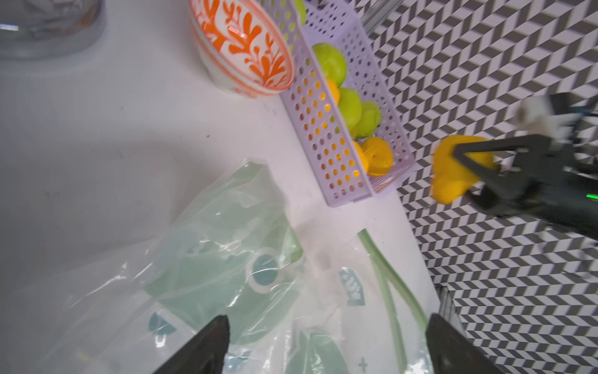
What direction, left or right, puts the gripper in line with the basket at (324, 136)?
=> right
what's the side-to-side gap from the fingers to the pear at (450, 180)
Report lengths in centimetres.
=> right 17.1
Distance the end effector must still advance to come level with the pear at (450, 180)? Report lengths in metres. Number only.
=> 0.186
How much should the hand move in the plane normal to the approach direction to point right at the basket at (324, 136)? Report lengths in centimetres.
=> right 1.2 and up 3.2
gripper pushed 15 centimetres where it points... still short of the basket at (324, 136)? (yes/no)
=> Yes
